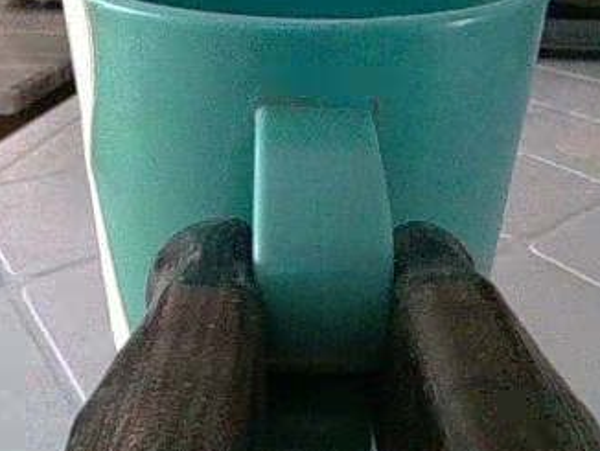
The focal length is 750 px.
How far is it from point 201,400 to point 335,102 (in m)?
0.049

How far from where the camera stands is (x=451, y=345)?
69mm

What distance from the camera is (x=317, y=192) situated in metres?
0.085

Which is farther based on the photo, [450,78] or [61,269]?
[61,269]

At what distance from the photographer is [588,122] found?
0.553 metres

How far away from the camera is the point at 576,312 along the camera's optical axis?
11.84 inches

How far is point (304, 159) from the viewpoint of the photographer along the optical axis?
8.9 centimetres

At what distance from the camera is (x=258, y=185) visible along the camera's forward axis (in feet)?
0.284

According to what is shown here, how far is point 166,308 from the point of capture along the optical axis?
73mm

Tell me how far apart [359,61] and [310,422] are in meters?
0.046

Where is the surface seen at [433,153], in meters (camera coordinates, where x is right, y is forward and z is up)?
(0.020, 0.110, 0.011)

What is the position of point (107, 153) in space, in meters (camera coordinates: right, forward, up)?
(-0.031, 0.119, 0.012)

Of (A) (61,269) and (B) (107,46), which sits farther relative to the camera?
(A) (61,269)

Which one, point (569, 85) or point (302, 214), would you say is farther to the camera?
point (569, 85)

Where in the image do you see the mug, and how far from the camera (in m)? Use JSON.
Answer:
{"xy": [308, 133], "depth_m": 0.093}

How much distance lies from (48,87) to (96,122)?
557 millimetres

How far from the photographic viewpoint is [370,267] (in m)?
0.079
